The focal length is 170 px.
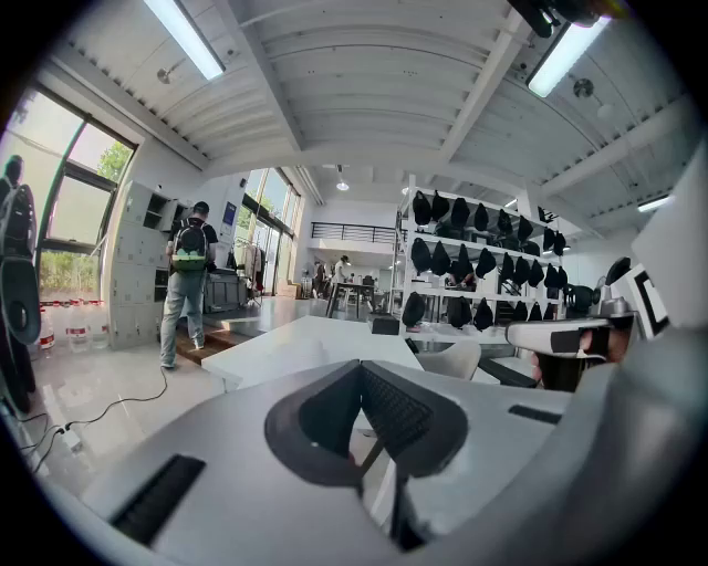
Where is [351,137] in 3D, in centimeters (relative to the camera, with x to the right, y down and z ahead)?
(-7.2, -179.0, 172.3)

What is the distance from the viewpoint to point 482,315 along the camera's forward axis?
43.63 inches

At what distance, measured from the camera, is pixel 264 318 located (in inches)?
95.47

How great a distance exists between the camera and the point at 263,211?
3947 mm

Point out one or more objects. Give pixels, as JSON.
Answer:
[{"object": "table", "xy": [310, 337]}]

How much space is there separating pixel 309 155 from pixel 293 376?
8.160 ft

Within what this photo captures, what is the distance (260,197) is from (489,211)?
469.6cm

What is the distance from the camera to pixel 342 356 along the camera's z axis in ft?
1.639

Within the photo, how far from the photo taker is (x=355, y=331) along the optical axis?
2.717ft

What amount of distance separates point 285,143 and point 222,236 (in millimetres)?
2074

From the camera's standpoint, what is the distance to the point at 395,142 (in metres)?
1.715

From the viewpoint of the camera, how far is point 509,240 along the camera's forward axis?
51.11 inches

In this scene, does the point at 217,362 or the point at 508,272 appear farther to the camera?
the point at 508,272

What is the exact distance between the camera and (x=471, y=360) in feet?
1.798

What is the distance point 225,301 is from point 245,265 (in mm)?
1129

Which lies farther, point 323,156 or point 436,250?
point 323,156

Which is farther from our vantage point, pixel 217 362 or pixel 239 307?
pixel 239 307

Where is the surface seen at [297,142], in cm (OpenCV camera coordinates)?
(-72.4, -166.9, 161.5)
